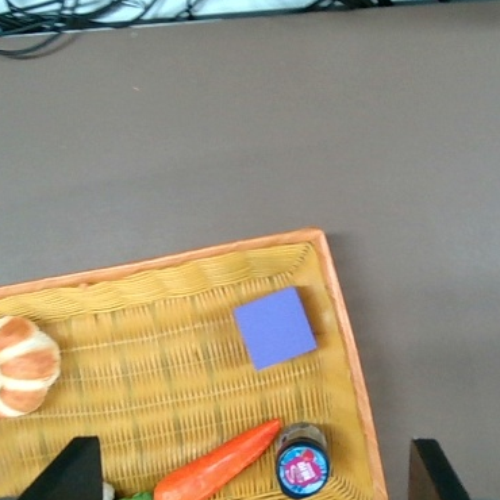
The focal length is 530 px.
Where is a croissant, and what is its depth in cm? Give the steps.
Location: (23, 353)
Opposite edges: (18, 317), (20, 415)
Apparent size = √((20 - 18)² + (415 - 317)²) = 98 px
Real size ≈ 9.4 cm
Depth = focal length × real size / apparent size = 530 × 9.4 / 98 = 50.8 cm
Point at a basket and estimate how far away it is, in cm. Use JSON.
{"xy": [158, 380], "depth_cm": 53.8}
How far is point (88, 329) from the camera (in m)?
0.541
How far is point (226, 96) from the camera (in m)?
0.553
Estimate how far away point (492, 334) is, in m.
0.544
